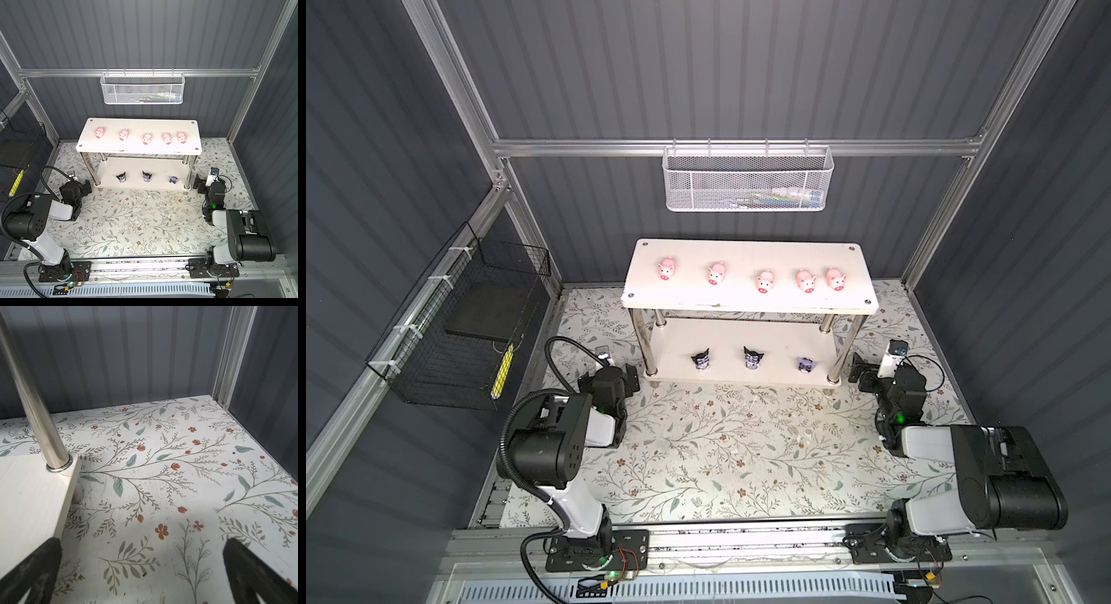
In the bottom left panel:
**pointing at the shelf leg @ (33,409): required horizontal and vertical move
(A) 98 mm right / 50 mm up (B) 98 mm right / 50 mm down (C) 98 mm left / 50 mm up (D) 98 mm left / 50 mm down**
(C)

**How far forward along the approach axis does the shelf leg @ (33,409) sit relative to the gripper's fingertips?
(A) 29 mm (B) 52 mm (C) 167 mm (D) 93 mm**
(D)

